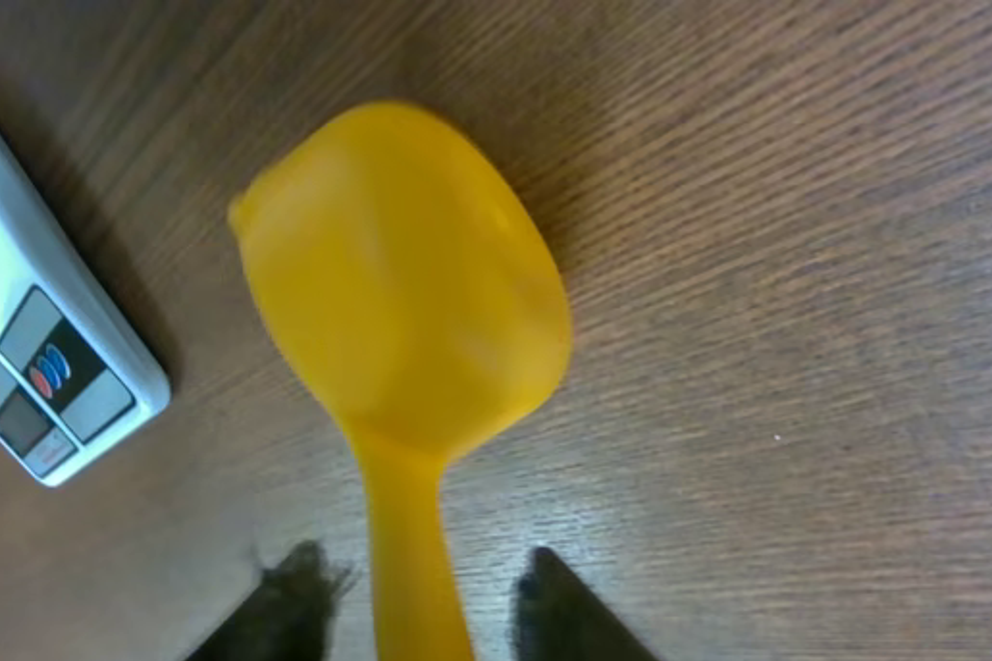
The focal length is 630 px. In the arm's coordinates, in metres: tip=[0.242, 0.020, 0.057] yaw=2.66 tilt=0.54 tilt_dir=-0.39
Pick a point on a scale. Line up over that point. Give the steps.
Scale: pixel (8, 315)
Spot straight below the gripper: (580, 382)
Gap right in the picture: about -0.221 m
Gap up in the picture: about -0.028 m (measured parallel to the ground, though from here the point appears above the landing spot)
Picture right, in the arm's axes = (cos(yaw), sin(yaw)) = (cos(2.66), sin(2.66)) = (-0.886, 0.463)
Picture up, in the arm's axes = (-sin(yaw), cos(yaw)) = (-0.463, -0.886)
Move = gap right * picture right + gap up * picture up = -0.221 * (-0.886, 0.463) + (-0.028) * (-0.463, -0.886) = (0.209, -0.078) m
New position = tip + move = (0.242, 0.020) + (0.209, -0.078) = (0.451, -0.058) m
Distance to move = sqrt(0.209^2 + (-0.078)^2) = 0.223 m
Already lined up (within 0.02 m)? 0.223 >= 0.02, so no
